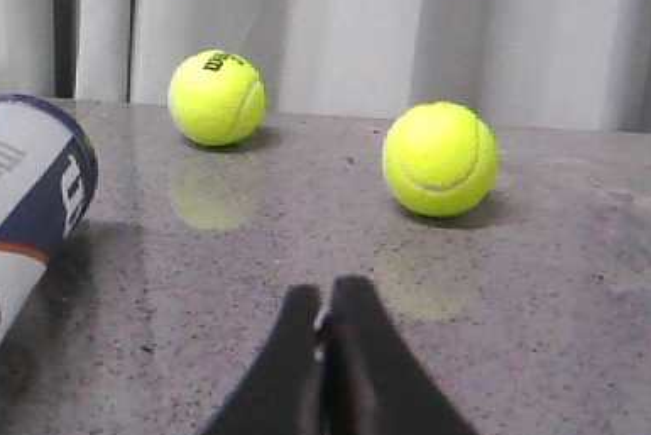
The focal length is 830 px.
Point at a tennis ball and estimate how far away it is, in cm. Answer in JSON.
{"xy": [440, 153], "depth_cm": 46.6}
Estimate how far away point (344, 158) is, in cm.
58.5
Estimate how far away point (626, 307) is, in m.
0.398
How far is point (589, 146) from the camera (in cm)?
65.4
